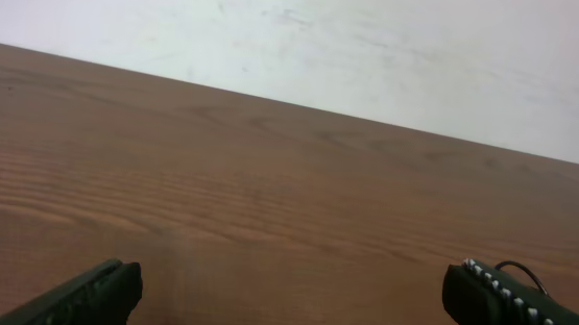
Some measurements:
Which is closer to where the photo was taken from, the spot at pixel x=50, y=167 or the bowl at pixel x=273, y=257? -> not visible
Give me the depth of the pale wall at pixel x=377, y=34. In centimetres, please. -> 55.4
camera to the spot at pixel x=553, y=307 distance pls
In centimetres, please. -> 6.7
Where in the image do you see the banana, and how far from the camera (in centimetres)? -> banana not visible
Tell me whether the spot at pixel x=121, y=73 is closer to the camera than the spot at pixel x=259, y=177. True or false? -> false
